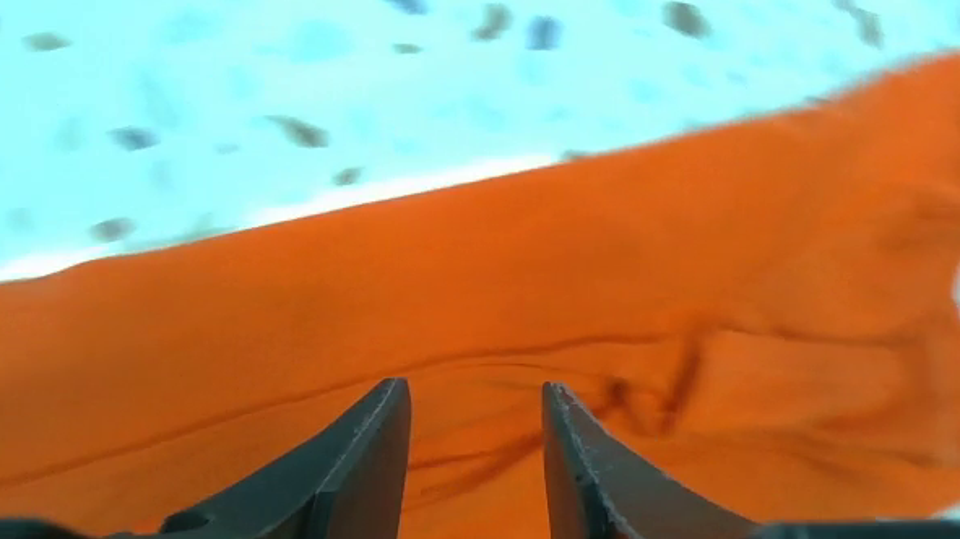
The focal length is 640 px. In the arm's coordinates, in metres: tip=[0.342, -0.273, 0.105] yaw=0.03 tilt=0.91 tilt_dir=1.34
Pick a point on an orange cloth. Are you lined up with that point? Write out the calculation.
Orange cloth: at (735, 286)
Spot straight below the gripper: (409, 363)
Offset right in the picture ~ 0.142 m
Offset up in the picture ~ 0.030 m
Picture right, in the arm's axes = (cos(yaw), sin(yaw)) = (cos(0.03), sin(0.03)) = (1.000, 0.030)
Picture up, in the arm's axes = (-sin(yaw), cos(yaw)) = (-0.030, 1.000)
Move = offset right * picture right + offset up * picture up = 0.142 * (1.000, 0.030) + 0.030 * (-0.030, 1.000) = (0.141, 0.034) m
Target = tip + move = (0.342, -0.273) + (0.141, 0.034) = (0.483, -0.239) m
Length of the move = sqrt(0.141**2 + 0.034**2) = 0.145 m
Lined up (within 0.02 m)? 0.145 >= 0.02, so no
